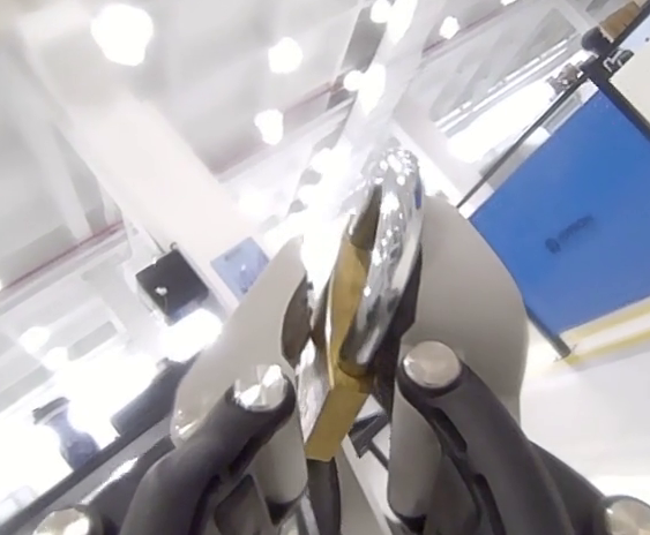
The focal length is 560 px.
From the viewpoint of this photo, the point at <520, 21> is 6014mm away.
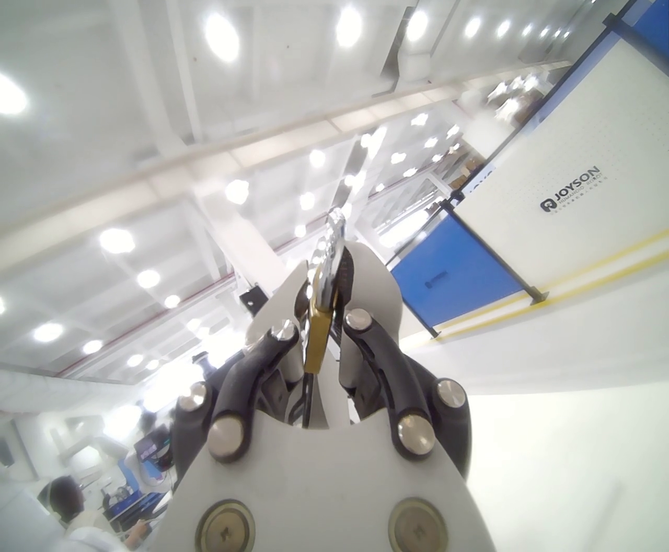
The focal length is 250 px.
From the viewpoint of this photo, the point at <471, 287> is 2594mm away.
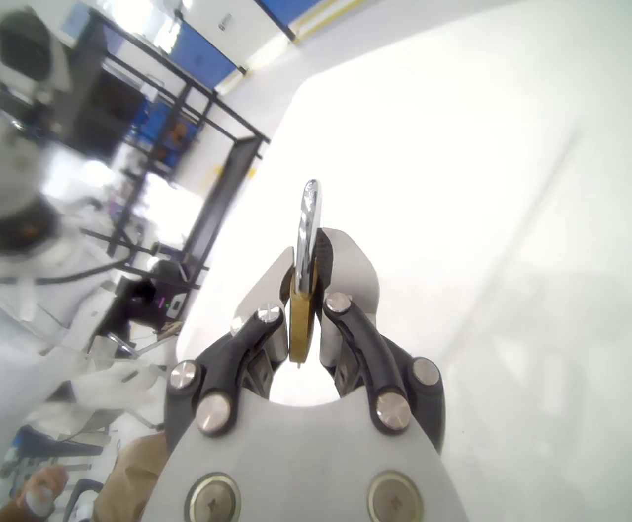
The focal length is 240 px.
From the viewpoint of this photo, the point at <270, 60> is 2937mm away.
